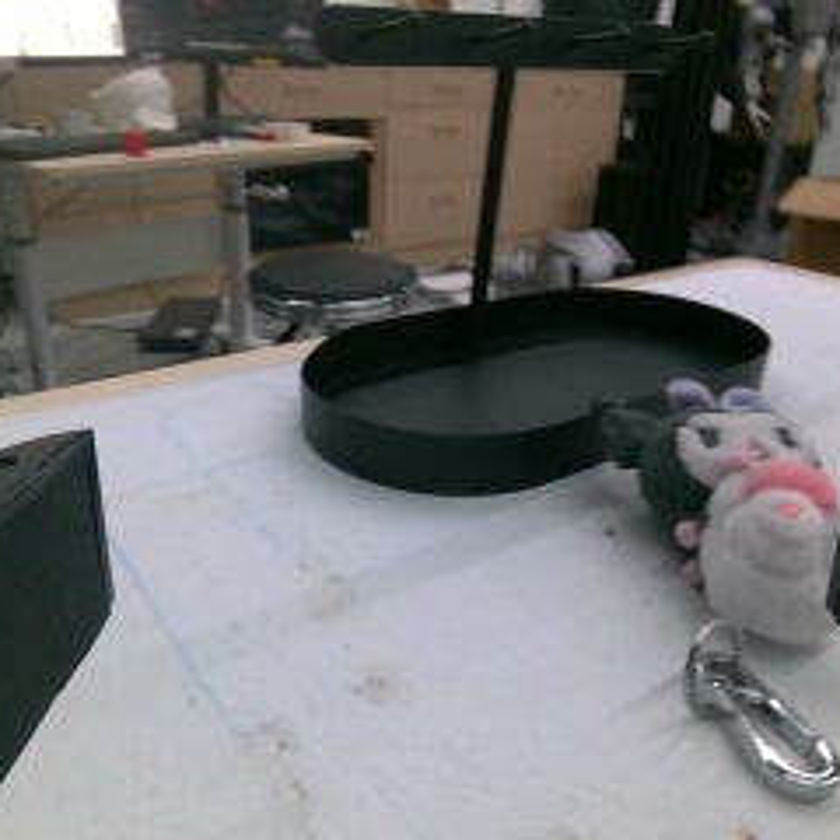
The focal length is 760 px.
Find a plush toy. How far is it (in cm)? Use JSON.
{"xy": [740, 495], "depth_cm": 24.7}
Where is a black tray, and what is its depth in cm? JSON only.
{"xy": [449, 393], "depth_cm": 42.7}
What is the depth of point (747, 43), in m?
3.146
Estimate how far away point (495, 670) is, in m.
0.236
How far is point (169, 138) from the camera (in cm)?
156.9
